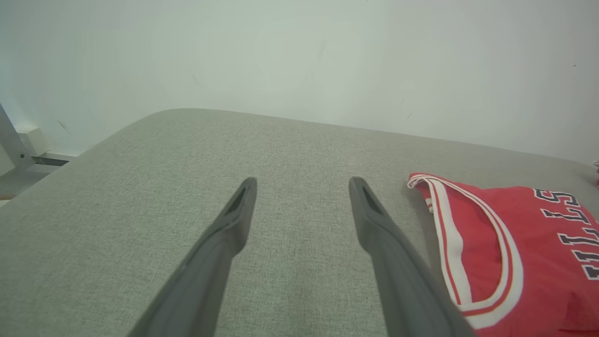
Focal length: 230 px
pixel (172,119) farther than pixel (315,178) by ... 13 centimeters
the garment near (515,253) distance to camera ... 20 centimeters
pixel (320,55) → the garment near (515,253) length ... 52 centimeters
pixel (320,55) vs pixel (164,317) nearer ... pixel (164,317)
estimated depth of pixel (191,83) ... 59 centimeters
distant one of pixel (238,316), pixel (486,236) ... pixel (486,236)
